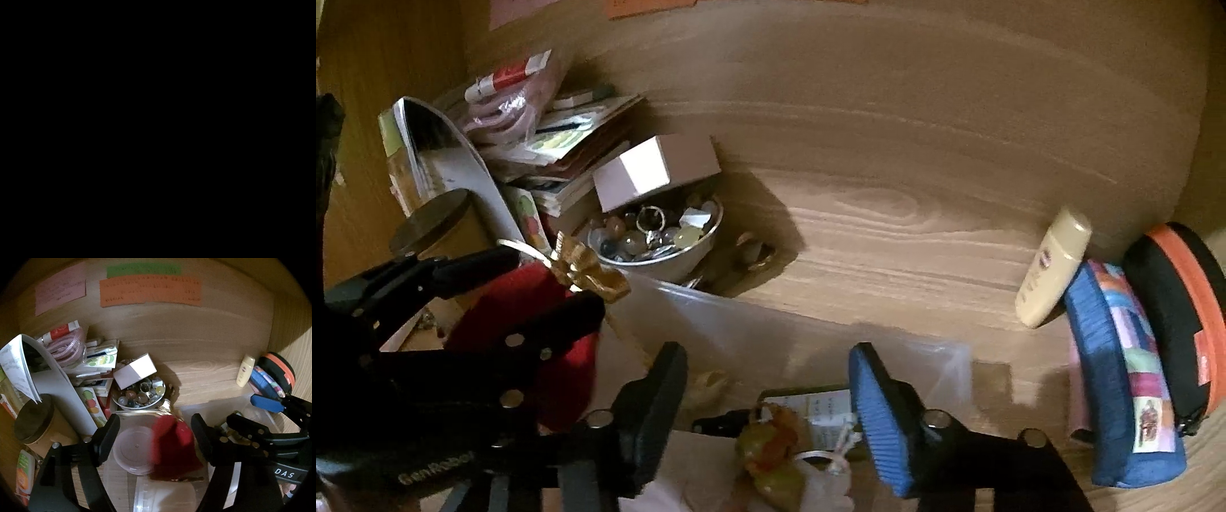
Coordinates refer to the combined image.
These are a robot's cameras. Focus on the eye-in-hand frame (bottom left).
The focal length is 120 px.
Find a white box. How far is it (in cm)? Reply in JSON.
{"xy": [134, 371], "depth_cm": 19.6}
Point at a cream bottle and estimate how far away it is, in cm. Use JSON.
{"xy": [244, 371], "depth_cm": 28.3}
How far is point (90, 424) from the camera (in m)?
0.183
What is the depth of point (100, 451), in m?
0.071
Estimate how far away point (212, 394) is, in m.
0.295
